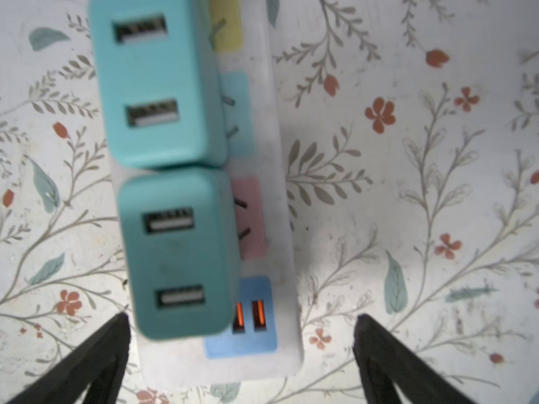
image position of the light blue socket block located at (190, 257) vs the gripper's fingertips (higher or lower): Higher.
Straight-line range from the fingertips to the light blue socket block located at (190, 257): 5.5 centimetres.
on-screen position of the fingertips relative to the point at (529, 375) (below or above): Above.
